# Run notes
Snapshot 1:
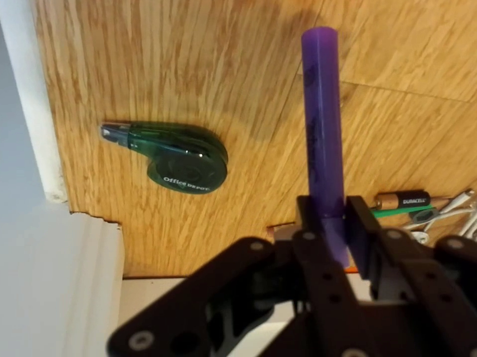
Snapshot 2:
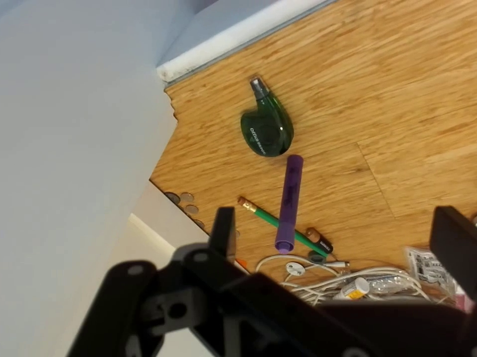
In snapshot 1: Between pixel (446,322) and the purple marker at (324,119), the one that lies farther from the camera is the purple marker at (324,119).
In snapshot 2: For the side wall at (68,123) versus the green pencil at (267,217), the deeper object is the green pencil.
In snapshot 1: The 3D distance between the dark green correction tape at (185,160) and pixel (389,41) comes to 144 millimeters.
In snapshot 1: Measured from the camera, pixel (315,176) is 162 millimeters away.
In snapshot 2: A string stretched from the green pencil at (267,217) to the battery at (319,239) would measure 77 millimeters.
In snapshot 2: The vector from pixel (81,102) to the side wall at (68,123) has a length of 25 millimeters.
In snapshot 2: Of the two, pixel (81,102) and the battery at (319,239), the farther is the battery at (319,239).
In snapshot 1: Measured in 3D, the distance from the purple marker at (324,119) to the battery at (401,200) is 186 millimeters.
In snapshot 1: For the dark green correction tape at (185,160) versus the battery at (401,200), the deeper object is the battery.
